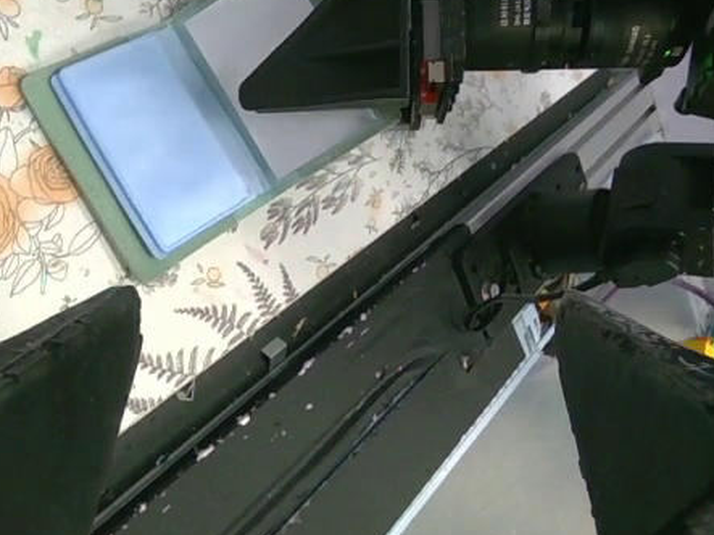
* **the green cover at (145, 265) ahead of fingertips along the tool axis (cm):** 11
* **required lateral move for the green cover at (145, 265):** left
